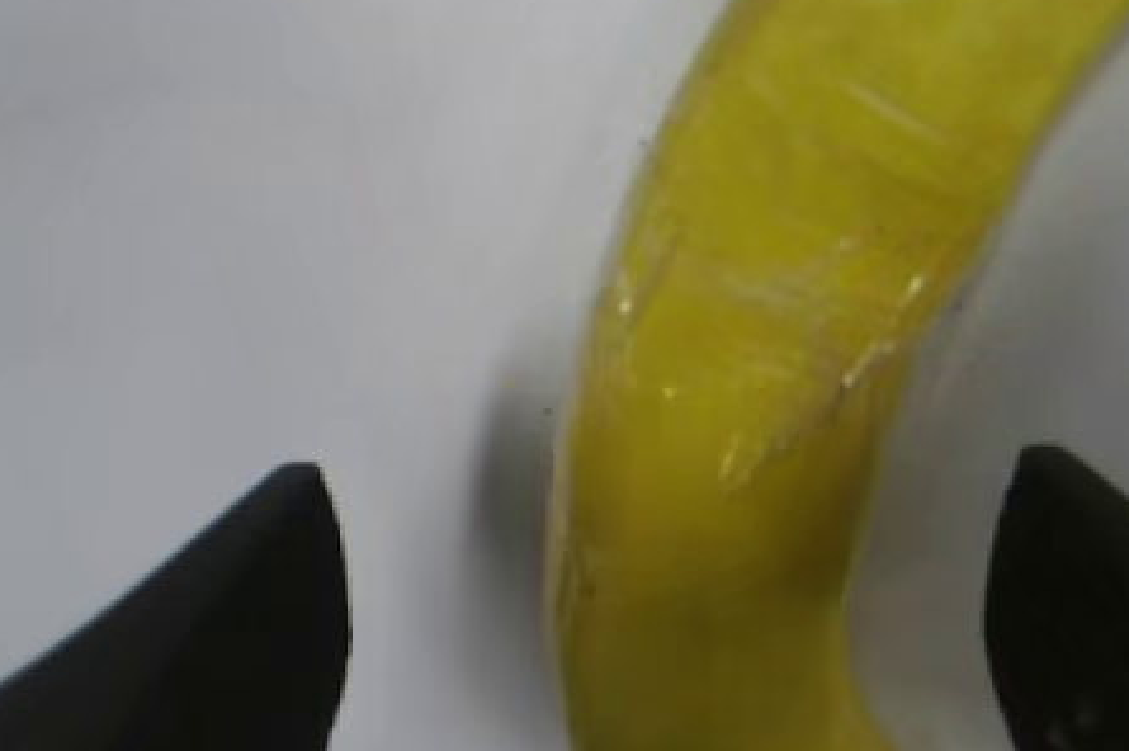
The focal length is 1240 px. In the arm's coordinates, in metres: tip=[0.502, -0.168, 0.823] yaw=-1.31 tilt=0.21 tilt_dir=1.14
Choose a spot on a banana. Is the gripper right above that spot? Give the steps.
Banana: at (780, 399)
Spot straight below the gripper: (696, 476)
Gap right in the image ≈ 0.010 m
Gap up in the image ≈ 0.009 m
Image right, in the arm's axes = (cos(yaw), sin(yaw)) = (cos(-1.31), sin(-1.31)) = (0.258, -0.966)
Image up, in the arm's axes = (-sin(yaw), cos(yaw)) = (0.966, 0.258)
Move = gap right * image right + gap up * image up = 0.010 * (0.258, -0.966) + 0.009 * (0.966, 0.258) = (0.011, -0.007) m
Goal = tip + move = (0.502, -0.168) + (0.011, -0.007) = (0.513, -0.175) m
Distance to move = sqrt(0.011^2 + (-0.007)^2) = 0.013 m
Lined up (within 0.02 m)? 0.013 < 0.02, so yes
